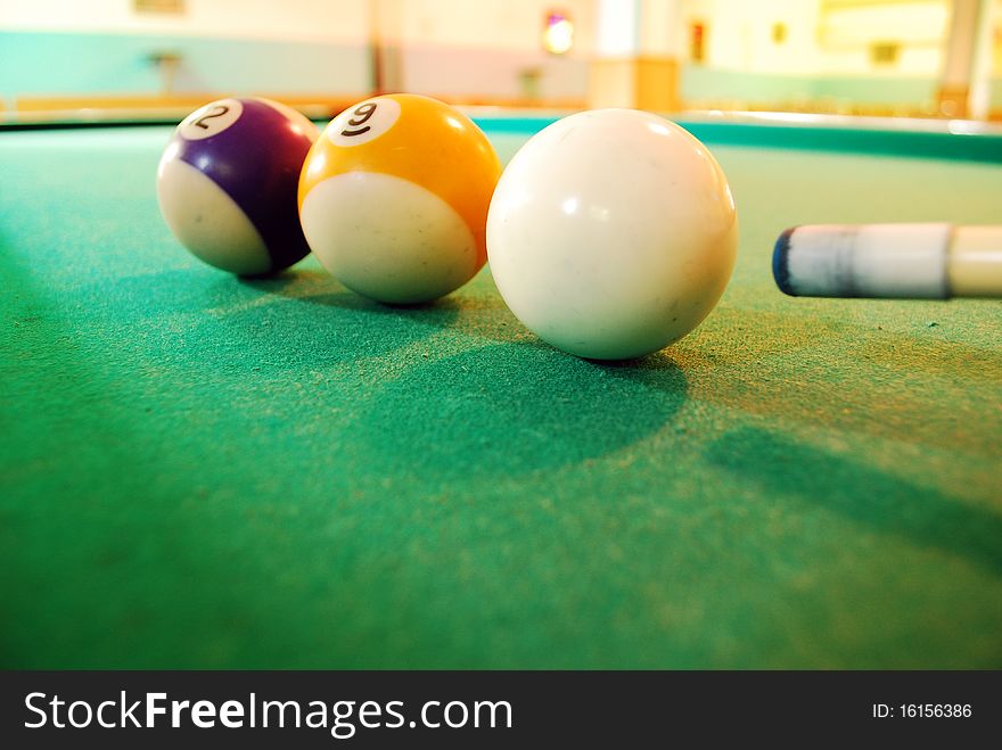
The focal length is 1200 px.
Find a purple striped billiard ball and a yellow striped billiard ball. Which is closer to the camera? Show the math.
Purple striped billiard ball: pixel (237, 184), depth ≈ 36.4 cm
Yellow striped billiard ball: pixel (400, 198), depth ≈ 33.0 cm
Compare the depths: 33.0 < 36.4
Closer to the camera: yellow striped billiard ball
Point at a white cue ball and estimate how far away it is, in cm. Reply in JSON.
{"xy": [613, 235], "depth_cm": 28.3}
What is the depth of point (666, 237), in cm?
28.4
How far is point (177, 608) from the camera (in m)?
0.221
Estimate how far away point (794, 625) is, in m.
0.219
